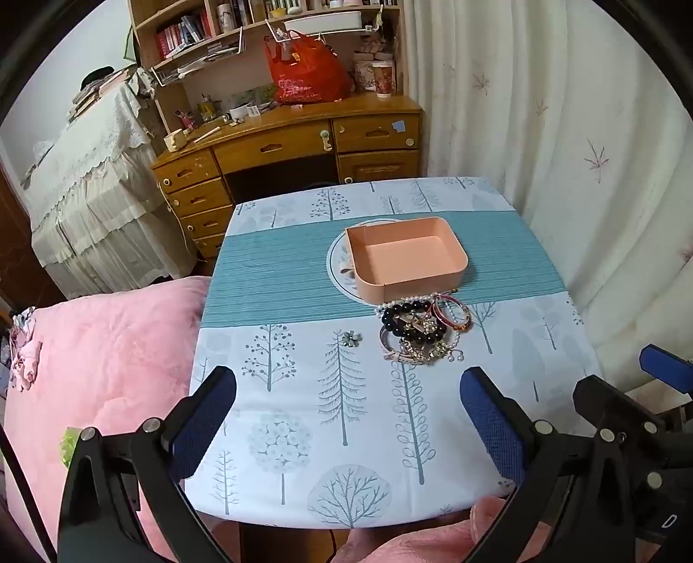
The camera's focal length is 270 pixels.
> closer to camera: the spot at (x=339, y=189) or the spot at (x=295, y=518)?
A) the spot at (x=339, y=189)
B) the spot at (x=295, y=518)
B
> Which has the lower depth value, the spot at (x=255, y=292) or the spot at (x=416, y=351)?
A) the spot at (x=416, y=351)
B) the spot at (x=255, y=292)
A
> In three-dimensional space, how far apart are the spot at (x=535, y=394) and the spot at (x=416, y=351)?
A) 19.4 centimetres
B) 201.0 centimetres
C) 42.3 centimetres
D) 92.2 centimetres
A
